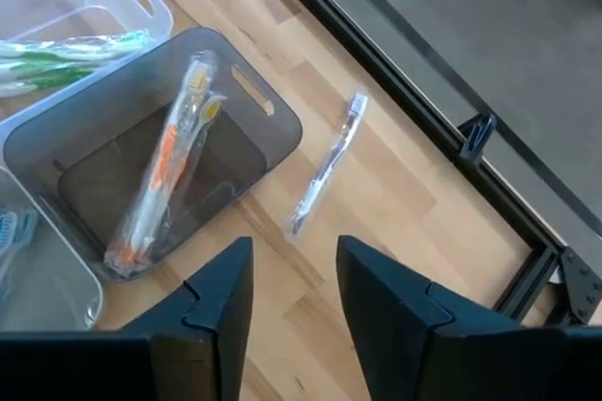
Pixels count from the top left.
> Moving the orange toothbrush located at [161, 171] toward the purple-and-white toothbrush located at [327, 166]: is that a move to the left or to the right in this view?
right
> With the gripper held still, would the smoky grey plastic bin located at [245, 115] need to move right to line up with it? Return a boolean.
true
